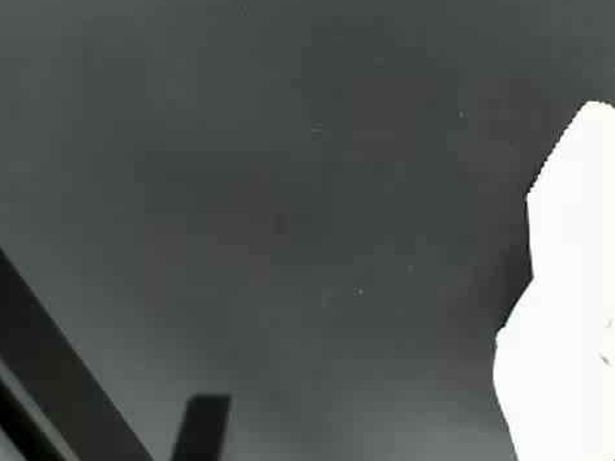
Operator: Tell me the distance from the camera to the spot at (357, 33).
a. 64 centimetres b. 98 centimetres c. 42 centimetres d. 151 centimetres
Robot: c. 42 centimetres
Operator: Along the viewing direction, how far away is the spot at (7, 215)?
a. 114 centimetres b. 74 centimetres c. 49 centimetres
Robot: c. 49 centimetres
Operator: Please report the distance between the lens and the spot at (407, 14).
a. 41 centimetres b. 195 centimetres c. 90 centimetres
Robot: a. 41 centimetres
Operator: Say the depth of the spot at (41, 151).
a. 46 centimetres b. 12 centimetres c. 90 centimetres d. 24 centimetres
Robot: a. 46 centimetres
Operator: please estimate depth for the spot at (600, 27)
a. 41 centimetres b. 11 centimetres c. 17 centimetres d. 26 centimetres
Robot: a. 41 centimetres
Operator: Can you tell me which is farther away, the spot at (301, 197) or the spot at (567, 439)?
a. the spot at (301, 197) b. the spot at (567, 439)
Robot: a. the spot at (301, 197)
